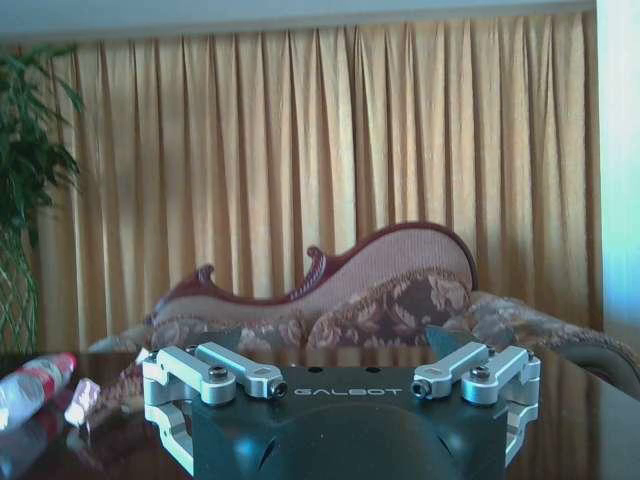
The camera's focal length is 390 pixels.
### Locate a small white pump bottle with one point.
Not in frame

